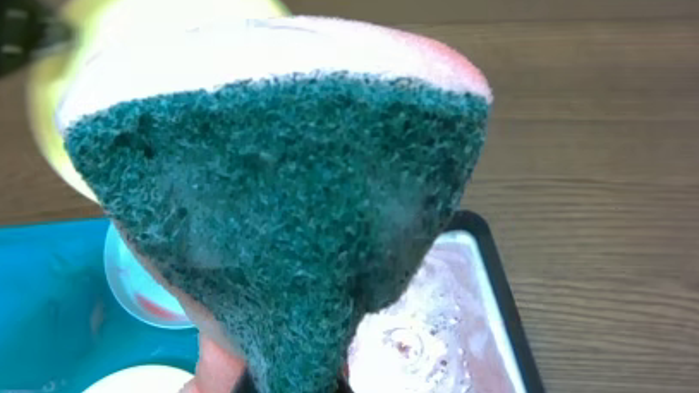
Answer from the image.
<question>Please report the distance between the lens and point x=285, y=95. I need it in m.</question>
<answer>Roughly 0.066 meters from the viewpoint.</answer>
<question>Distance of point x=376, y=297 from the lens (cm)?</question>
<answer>The camera is 8.1 centimeters from point x=376, y=297.</answer>
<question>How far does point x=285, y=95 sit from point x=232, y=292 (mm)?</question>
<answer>Somewhere around 28 millimeters.</answer>
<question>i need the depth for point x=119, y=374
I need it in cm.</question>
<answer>It's about 53.3 centimeters away.</answer>
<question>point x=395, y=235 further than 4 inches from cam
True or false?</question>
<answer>false</answer>
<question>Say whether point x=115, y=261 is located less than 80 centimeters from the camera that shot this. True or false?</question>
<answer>true</answer>
